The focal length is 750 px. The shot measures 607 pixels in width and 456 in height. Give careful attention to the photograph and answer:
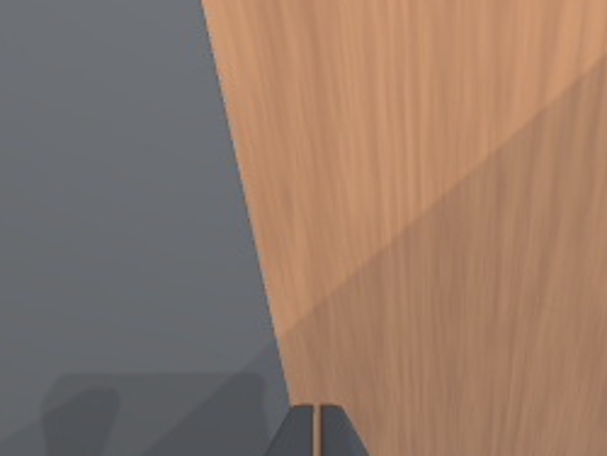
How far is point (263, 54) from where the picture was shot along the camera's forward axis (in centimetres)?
15.9

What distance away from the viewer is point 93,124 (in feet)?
0.575

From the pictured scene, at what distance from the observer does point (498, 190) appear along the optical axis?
18.1 cm

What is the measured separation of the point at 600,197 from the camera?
180mm

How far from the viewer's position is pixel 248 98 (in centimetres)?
16.7

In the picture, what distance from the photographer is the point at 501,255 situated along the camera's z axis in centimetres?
19.6

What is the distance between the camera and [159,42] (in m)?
0.160
